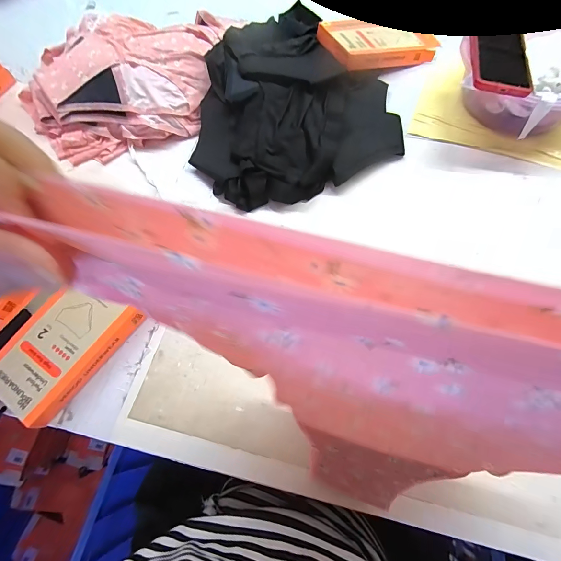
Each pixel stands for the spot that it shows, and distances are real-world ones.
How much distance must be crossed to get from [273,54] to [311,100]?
4.65 inches

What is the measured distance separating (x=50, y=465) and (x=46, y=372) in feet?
2.896

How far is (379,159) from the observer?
49.0 centimetres

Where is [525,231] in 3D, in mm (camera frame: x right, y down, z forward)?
(360, -72, 439)

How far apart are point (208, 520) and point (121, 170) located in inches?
20.20

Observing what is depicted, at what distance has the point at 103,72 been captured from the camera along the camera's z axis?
1.758 ft

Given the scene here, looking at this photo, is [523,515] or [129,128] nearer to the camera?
[523,515]

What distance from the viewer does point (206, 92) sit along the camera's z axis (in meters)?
0.551

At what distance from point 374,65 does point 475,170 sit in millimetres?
276

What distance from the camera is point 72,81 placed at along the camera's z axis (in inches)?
21.43

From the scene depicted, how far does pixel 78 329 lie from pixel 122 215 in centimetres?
34.2

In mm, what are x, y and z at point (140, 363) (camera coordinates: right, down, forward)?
(-174, 104, 388)

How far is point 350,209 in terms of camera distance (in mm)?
482

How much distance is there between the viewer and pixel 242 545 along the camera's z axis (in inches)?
12.13

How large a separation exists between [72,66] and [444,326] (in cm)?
72.3

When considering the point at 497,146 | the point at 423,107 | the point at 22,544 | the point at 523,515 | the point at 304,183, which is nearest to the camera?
the point at 523,515

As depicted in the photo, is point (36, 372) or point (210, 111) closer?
point (36, 372)

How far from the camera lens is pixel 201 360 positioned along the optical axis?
384mm

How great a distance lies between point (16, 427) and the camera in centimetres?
90.7

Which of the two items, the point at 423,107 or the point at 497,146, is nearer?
the point at 497,146

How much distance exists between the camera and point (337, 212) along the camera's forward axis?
0.485 m

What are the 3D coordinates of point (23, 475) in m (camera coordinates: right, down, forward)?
(-0.711, 0.543, 0.865)

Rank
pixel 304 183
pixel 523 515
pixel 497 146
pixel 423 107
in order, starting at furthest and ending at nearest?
pixel 423 107 > pixel 497 146 > pixel 304 183 > pixel 523 515
